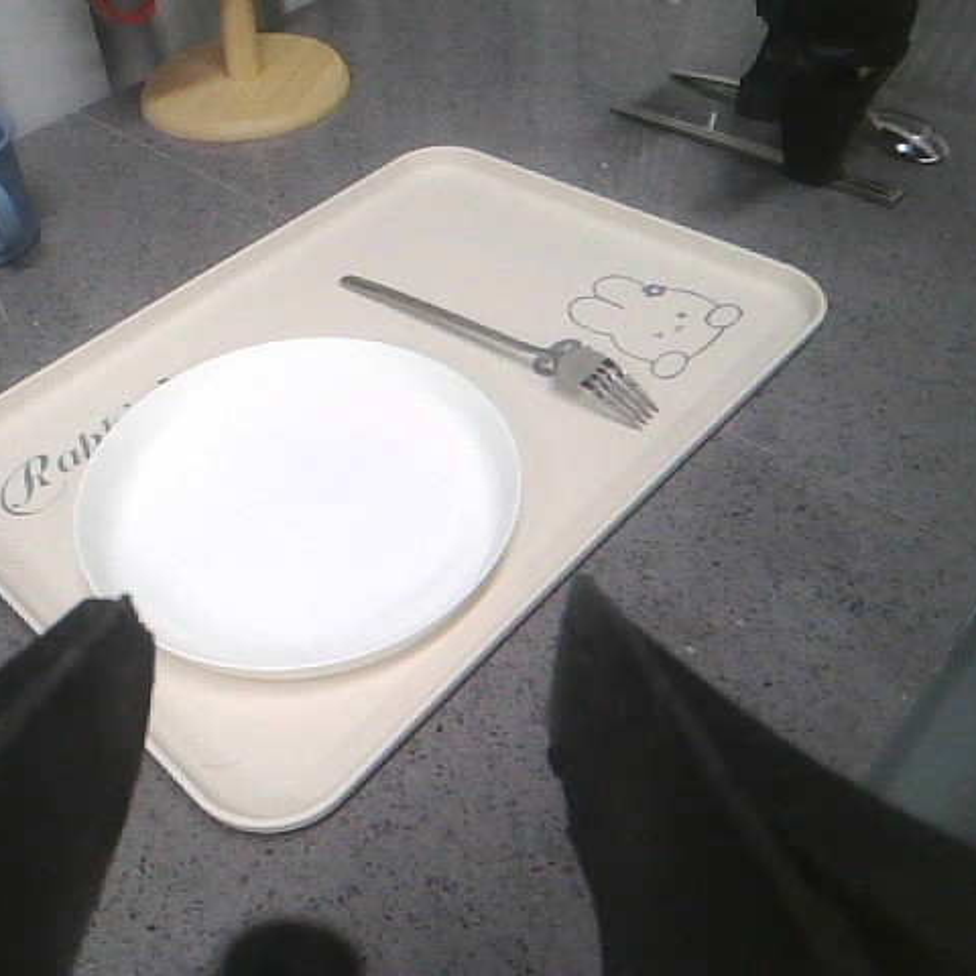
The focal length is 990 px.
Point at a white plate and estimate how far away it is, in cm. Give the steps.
Location: (306, 499)
Endpoints: (78, 507), (517, 507)
Apparent size = 517 - 78 = 439 px
Physical size: about 18.4 cm
Depth = focal length * physical size / apparent size = 990 * 18.4 / 439 = 41.5 cm
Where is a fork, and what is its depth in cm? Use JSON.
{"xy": [568, 360], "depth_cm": 47.0}
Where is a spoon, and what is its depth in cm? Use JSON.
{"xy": [911, 141], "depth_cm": 58.7}
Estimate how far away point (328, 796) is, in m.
0.329
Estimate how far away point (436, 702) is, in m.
0.350
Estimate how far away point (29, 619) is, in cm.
38.6
